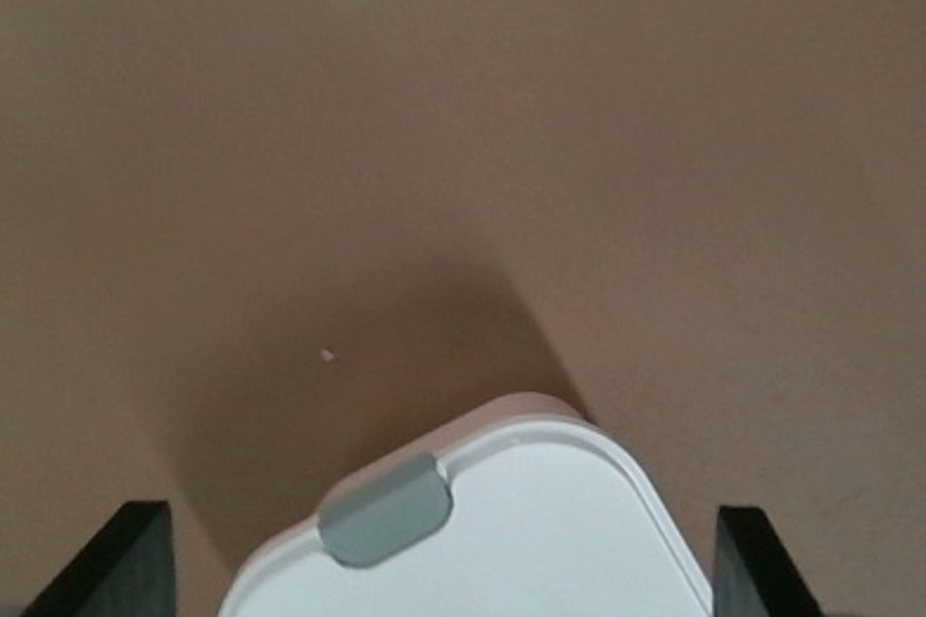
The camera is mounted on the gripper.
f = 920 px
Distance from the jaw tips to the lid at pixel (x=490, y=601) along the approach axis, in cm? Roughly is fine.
28 cm
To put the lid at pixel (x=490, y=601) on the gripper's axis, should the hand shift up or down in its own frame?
down
